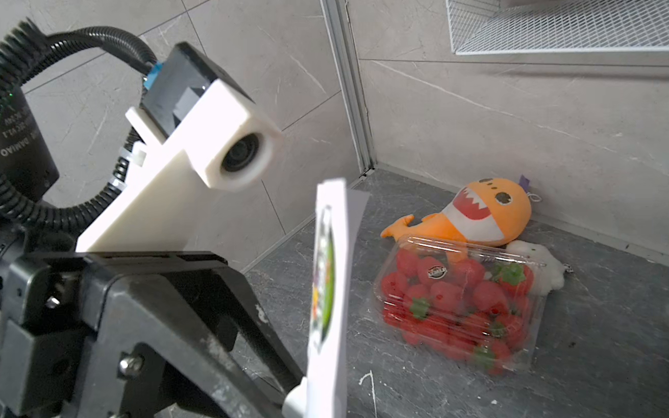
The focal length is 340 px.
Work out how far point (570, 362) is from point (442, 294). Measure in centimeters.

16.1 cm

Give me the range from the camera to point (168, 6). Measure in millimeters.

564 mm

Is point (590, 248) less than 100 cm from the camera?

Yes

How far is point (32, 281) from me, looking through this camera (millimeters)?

98 mm

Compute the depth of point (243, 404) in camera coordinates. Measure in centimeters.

10.1 cm

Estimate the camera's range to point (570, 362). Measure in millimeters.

422 mm

